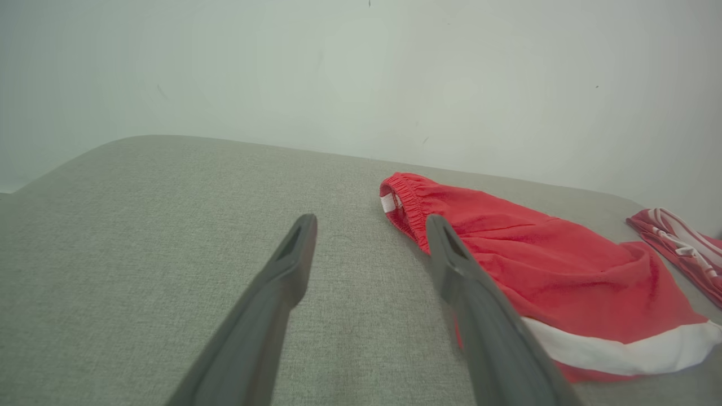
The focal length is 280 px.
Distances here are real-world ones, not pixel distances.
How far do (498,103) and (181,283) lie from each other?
680 millimetres

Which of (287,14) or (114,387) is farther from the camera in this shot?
(287,14)

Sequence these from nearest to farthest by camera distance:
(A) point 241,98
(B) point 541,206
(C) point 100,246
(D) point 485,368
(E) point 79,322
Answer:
1. (D) point 485,368
2. (E) point 79,322
3. (C) point 100,246
4. (B) point 541,206
5. (A) point 241,98

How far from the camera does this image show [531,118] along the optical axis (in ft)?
2.143

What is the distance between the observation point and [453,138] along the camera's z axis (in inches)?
25.98

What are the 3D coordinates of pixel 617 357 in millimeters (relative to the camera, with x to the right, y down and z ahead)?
(188, 119, 189)

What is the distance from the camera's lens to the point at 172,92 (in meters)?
0.551

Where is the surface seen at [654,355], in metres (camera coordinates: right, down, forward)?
(0.244, 0.134, 0.210)

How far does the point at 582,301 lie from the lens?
8.22 inches

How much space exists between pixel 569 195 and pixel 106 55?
0.916m

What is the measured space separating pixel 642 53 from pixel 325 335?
901 millimetres

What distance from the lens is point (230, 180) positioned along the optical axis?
325mm

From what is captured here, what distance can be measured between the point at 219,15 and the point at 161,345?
21.86 inches

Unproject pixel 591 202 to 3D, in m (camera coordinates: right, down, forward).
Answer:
(0.422, 0.014, 0.489)

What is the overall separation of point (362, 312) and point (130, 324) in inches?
6.12

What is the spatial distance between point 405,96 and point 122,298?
56.9cm

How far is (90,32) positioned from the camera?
483 mm

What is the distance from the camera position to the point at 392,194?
280 mm

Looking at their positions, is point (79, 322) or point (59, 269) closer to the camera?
point (79, 322)

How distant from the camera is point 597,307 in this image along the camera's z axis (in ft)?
0.699

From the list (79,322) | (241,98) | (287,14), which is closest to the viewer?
(79,322)

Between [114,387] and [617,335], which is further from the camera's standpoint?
[617,335]

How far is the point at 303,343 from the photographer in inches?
7.15
